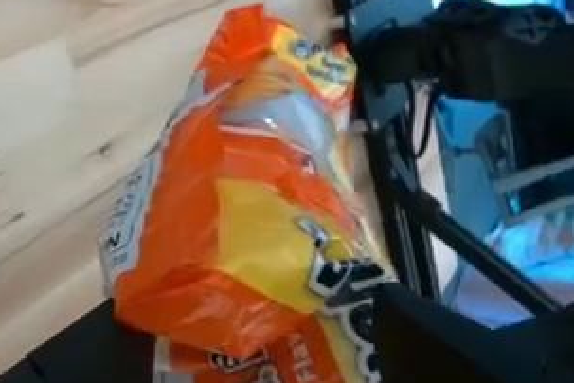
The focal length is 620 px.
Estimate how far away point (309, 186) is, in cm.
10.8
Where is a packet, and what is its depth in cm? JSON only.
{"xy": [243, 262], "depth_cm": 9.2}
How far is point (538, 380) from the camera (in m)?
0.07
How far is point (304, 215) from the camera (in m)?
0.10
